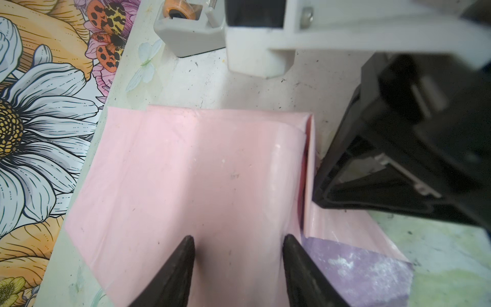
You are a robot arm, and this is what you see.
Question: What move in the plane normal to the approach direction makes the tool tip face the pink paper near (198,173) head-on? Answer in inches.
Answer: left: 0.9 inches, up: 1.1 inches

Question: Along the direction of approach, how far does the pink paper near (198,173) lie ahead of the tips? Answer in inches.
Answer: 1.1 inches

